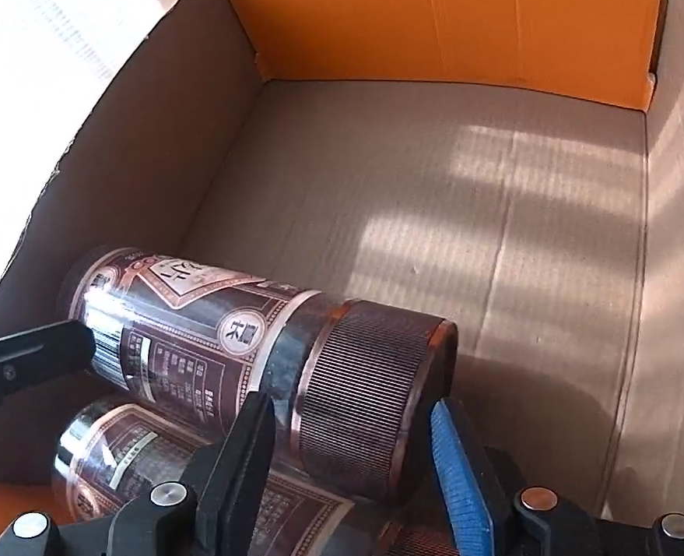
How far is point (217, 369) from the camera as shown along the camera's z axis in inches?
5.74

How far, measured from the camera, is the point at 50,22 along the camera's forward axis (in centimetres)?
21.6

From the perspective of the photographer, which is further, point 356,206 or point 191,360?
point 356,206

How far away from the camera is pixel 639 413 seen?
14.6 cm

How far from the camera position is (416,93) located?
0.25 metres

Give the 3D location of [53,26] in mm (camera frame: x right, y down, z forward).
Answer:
(-173, -150, 218)

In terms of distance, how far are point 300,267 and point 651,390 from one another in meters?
0.16

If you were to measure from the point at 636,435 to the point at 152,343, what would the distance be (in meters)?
0.18

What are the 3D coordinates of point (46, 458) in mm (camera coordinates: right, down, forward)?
(-145, 87, 189)

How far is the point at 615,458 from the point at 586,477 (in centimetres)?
1.4

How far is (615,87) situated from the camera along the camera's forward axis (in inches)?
7.90

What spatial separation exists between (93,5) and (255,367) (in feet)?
0.79

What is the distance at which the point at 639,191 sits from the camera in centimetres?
18.9

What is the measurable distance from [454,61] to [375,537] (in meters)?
0.22

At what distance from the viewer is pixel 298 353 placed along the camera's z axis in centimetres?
14.0

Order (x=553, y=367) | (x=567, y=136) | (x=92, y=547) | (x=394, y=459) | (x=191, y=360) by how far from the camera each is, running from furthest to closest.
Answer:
(x=567, y=136) → (x=553, y=367) → (x=191, y=360) → (x=394, y=459) → (x=92, y=547)

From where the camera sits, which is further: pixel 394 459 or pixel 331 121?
pixel 331 121

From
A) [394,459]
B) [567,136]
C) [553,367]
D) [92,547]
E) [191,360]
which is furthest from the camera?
[567,136]

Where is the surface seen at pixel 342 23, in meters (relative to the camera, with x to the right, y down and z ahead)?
(0.000, -0.136, 0.231)

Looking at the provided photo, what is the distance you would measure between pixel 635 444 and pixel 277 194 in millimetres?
206

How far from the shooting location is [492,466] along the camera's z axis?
0.279 feet

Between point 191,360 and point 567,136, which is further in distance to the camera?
point 567,136

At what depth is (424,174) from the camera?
0.23m
